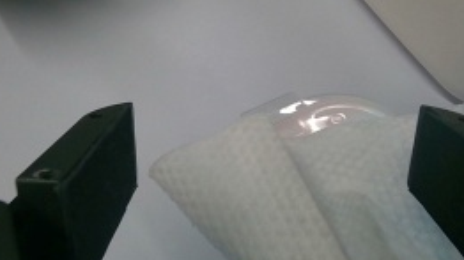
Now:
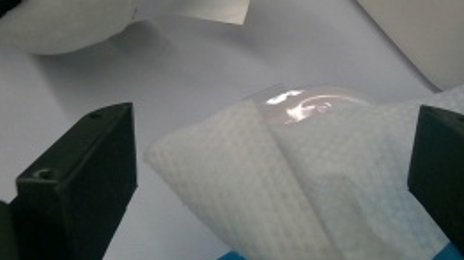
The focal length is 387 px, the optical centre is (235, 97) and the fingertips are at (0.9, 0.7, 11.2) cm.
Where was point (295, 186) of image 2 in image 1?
[315, 210]
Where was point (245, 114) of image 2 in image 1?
[258, 128]
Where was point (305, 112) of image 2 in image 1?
[318, 123]
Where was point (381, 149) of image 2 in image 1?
[400, 165]
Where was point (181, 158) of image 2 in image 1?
[190, 176]
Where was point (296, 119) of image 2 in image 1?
[309, 131]
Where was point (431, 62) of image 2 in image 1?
[446, 70]
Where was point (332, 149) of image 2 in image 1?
[347, 164]
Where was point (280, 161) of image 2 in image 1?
[297, 182]
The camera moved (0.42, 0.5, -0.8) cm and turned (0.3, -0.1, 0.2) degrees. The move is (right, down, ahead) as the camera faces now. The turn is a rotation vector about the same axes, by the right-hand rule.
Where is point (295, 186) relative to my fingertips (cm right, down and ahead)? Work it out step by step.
In image 1: (315, 210)
Lens distortion: small
With the camera's turn undone = (315, 210) rotated by (-0.3, 0.1, -0.2) degrees = (316, 212)
Parallax in y = 212 - 186 = 26 px
Pixels from centre = 212 - 97 = 115 px
Depth = (focal length * move down - pixels from centre * move ahead) / parallax = (387 * 0.5 - 115 * (-0.8)) / 26 = (193.5 - (-92)) / 26 = 285.5 / 26 = 11.0 cm
Right of the camera = (x - centre x) * depth / focal length = (295 - 235) * 11.0 / 387 = 1.7 cm
Down from the camera = (y - centre y) * depth / focal length = (186 - 97) * 11.0 / 387 = 2.5 cm
From the fingertips = (right, down, depth) - fingertips = (1.7, 2.5, 11.0) - (0.9, 0.7, 11.2) = (0.8, 1.8, -0.2) cm
Between the fingers? maybe
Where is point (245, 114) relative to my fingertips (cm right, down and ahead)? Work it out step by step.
In image 1: (258, 128)
Lens distortion: small
With the camera's turn undone = (258, 128) rotated by (-0.3, 0.1, -0.2) degrees = (259, 130)
Parallax in y = 130 - 114 = 16 px
Pixels from centre = 130 - 97 = 33 px
Depth = (focal length * move down - pixels from centre * move ahead) / parallax = (387 * 0.5 - 33 * (-0.8)) / 16 = (193.5 - (-26.4)) / 16 = 219.9 / 16 = 13.7 cm
Right of the camera = (x - centre x) * depth / focal length = (245 - 235) * 13.7 / 387 = 0.4 cm
Down from the camera = (y - centre y) * depth / focal length = (114 - 97) * 13.7 / 387 = 0.6 cm
From the fingertips = (right, down, depth) - fingertips = (0.4, 0.6, 13.7) - (0.9, 0.7, 11.2) = (-0.5, -0.1, 2.5) cm
Between the fingers? no
